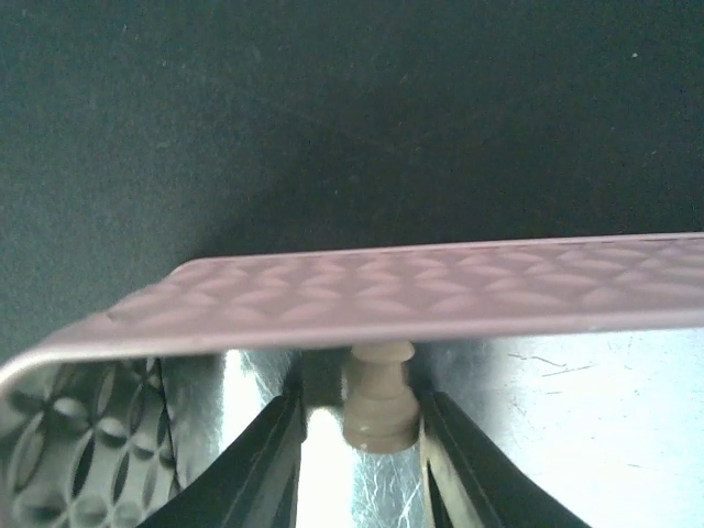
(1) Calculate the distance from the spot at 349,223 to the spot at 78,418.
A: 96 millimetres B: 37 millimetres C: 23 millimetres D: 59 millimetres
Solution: D
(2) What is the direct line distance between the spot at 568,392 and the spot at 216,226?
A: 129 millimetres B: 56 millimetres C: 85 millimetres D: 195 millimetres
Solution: C
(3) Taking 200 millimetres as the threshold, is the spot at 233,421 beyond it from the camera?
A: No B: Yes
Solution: A
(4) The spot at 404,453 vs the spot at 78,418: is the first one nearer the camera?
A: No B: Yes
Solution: A
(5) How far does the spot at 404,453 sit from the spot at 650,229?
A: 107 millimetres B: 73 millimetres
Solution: B
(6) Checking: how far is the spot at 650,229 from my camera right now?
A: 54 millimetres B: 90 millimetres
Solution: B
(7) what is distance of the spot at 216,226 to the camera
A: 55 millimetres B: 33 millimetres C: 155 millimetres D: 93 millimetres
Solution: D
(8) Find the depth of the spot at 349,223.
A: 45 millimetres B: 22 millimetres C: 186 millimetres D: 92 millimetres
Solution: D
